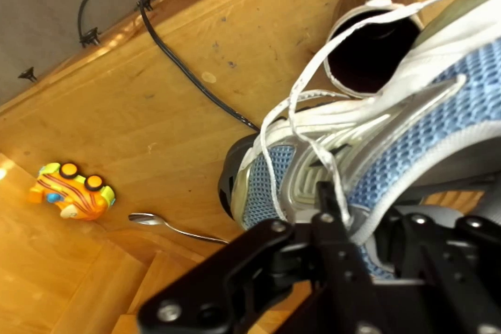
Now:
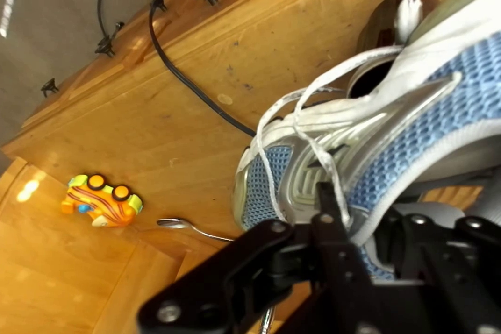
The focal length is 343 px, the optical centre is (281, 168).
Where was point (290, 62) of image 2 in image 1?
[273, 40]
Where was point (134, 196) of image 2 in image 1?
[107, 188]
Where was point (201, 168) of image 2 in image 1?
[179, 154]
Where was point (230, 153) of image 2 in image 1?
[210, 137]
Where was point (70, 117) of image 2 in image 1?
[50, 97]
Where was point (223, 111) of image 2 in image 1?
[207, 90]
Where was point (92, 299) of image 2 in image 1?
[52, 298]
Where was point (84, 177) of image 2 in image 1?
[56, 165]
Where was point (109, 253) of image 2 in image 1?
[74, 251]
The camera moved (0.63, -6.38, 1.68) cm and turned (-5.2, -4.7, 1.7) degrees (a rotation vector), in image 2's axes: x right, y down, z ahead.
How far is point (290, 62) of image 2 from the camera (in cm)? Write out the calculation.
Same point in image 1: (273, 40)
Lens distortion: small
Without the rotation = (273, 40) rotated by (5.2, 4.7, -1.7) degrees = (297, 3)
Disparity in y = 3 − 62 = -59 px
Pixels from centre = 3 − 168 = -165 px
Depth = (focal length × move down − pixels from centre × move ahead) / disparity = (343 × (-6.38) − (-165) × 1.68) / (-59) = (-2188.34 − (-277.2)) / (-59) = -1911.14 / (-59) = 32.4 cm
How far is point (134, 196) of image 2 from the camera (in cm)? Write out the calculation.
Same point in image 1: (107, 188)
Lens distortion: small
Without the rotation = (107, 188) rotated by (5.2, 4.7, -1.7) degrees = (141, 161)
Disparity in y = 161 − 196 = -35 px
Pixels from centre = 161 − 168 = -7 px
Depth = (focal length × move down − pixels from centre × move ahead) / disparity = (343 × (-6.38) − (-7) × 1.68) / (-35) = (-2188.34 − (-11.76)) / (-35) = -2176.58 / (-35) = 62.2 cm
